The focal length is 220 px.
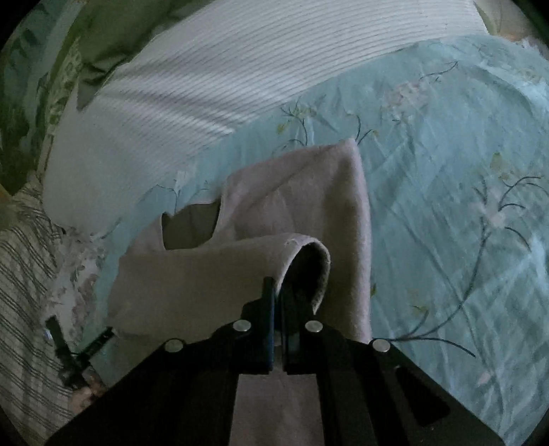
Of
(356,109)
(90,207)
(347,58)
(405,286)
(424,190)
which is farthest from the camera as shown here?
(90,207)

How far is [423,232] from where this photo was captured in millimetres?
131

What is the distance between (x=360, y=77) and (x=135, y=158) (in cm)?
46.5

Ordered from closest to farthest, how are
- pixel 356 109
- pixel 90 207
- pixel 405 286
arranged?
1. pixel 405 286
2. pixel 356 109
3. pixel 90 207

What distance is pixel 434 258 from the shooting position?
0.386 feet

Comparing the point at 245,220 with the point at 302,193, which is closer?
the point at 302,193

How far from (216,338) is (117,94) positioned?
0.47 m

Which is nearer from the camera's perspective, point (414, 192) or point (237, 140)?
point (414, 192)

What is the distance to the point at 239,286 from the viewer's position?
0.460 ft

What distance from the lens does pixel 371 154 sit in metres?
0.19

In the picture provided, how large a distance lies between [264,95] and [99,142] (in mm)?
377

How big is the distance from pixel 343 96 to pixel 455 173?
19.4 cm

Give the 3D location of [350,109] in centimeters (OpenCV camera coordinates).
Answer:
(9.5, -14.3, 23.6)

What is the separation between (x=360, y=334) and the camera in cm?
10.6

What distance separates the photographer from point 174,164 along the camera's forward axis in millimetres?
422

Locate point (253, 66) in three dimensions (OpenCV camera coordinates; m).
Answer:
(-0.038, -0.276, 0.312)

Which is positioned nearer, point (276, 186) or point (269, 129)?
point (276, 186)

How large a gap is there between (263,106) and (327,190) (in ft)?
0.85

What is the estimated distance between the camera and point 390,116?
0.640 feet

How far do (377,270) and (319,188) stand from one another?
0.290 feet

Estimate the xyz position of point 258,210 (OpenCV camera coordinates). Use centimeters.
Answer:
(-1.7, -1.3, 22.4)

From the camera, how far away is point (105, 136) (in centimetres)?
34.3

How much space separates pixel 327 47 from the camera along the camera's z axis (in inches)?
11.45
